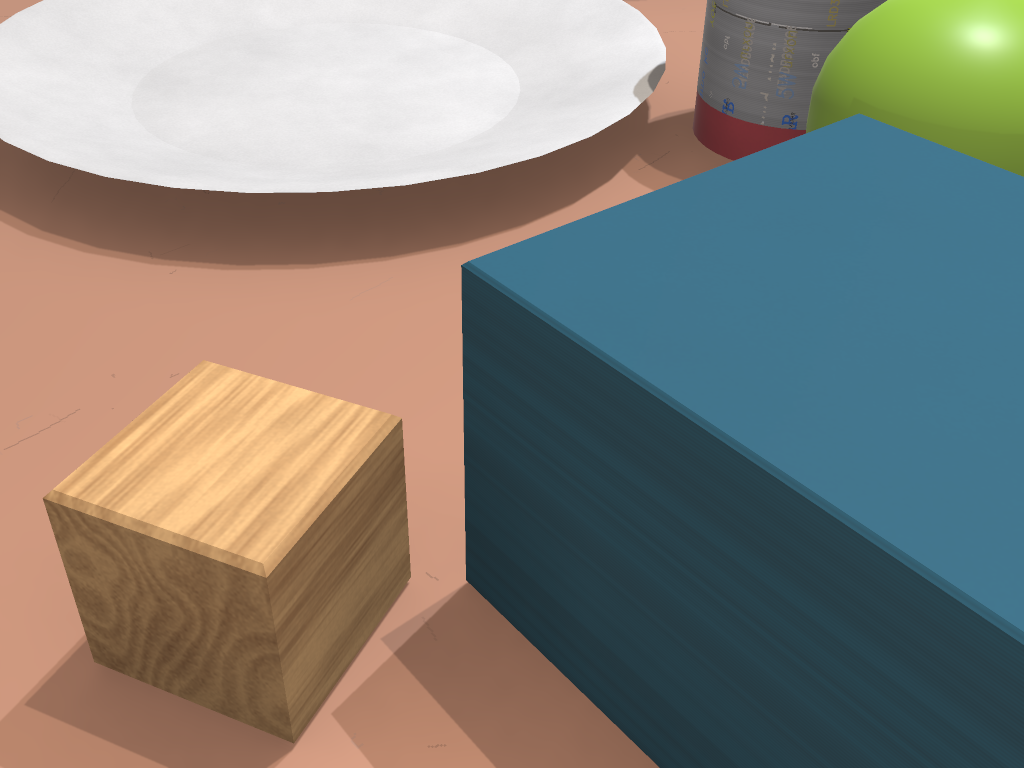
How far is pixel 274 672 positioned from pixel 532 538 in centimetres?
4.8

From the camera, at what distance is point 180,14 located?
1.526ft

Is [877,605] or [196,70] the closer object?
[877,605]

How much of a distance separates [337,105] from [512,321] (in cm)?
25.9

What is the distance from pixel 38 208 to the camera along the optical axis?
0.35 m

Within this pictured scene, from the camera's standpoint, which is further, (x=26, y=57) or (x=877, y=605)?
(x=26, y=57)

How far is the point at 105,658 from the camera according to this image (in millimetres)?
199

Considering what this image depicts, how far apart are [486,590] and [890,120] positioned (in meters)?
0.16

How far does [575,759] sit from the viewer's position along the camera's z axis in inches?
7.41

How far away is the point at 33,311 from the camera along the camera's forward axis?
0.980 feet

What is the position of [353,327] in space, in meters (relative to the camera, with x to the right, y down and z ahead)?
(-0.042, -0.015, 0.294)

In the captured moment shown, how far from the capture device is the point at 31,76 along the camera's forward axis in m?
0.40

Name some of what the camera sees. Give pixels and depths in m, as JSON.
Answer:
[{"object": "cube", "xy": [238, 543], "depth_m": 0.169}]

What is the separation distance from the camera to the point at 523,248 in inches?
7.12

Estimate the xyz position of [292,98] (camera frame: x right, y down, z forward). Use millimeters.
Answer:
(-81, -105, 410)

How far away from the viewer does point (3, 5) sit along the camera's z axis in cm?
50.4

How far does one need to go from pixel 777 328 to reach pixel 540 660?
80 mm

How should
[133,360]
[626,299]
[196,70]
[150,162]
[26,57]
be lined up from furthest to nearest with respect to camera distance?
1. [196,70]
2. [26,57]
3. [150,162]
4. [133,360]
5. [626,299]
